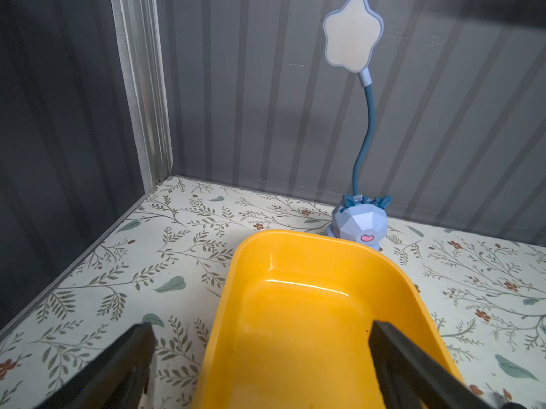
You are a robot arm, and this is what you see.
1. remaining end effector advance to the blue tube seen at (369, 87)? Measure in meters.
0.170
2. If the gripper were to line up with the blue tube seen at (369, 87), would it shift left or right?
right
3. How far is the blue tube seen at (369, 87) displaced vertically from the end effector's aim, in the end effector frame? Measure in meters. Positive means up.
0.083
